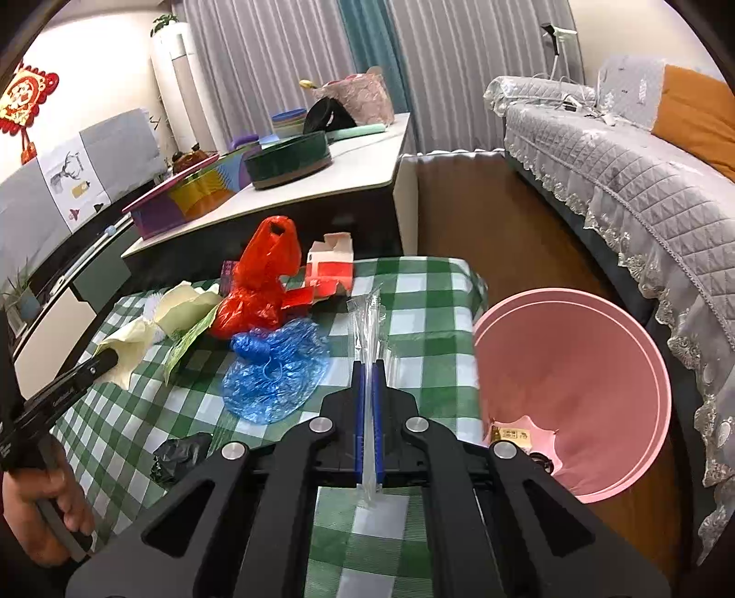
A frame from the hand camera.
Input: I need to know if the surface at column 561, row 102 is closer than 200 cm to the camera. (Y/N)
Output: Y
Input: Locate the pink bin with one point.
Output: column 573, row 368
